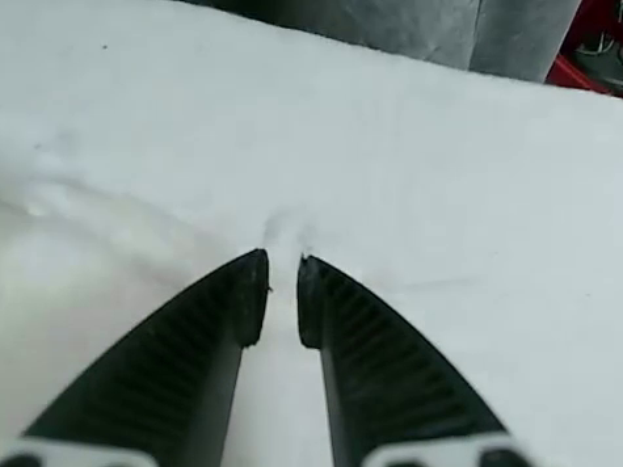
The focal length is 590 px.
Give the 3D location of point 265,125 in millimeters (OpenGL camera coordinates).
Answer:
(-17, 39, -211)

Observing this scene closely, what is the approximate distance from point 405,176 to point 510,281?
0.165ft

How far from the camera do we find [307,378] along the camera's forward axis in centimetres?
16.0

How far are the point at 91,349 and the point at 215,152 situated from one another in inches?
3.02

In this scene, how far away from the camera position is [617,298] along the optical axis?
0.664ft

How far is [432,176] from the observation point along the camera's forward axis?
0.702 feet

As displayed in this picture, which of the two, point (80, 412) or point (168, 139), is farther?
point (168, 139)

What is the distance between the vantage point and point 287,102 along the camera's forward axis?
0.716 feet

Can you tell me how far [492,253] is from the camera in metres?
0.200

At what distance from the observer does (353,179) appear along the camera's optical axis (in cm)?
20.4

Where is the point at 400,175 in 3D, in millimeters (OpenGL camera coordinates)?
(32, 21, -211)

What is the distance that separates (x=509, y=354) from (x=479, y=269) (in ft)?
0.096

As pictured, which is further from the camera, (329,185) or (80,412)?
(329,185)

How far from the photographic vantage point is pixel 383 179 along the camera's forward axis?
0.680 feet

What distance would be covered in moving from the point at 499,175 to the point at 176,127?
4.73 inches

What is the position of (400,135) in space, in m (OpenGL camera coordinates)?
(0.034, 0.037, -0.222)

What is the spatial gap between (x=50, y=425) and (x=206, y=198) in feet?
0.359

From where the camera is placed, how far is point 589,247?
21.3cm

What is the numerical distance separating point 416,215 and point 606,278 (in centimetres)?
7.0

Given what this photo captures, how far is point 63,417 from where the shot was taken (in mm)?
86
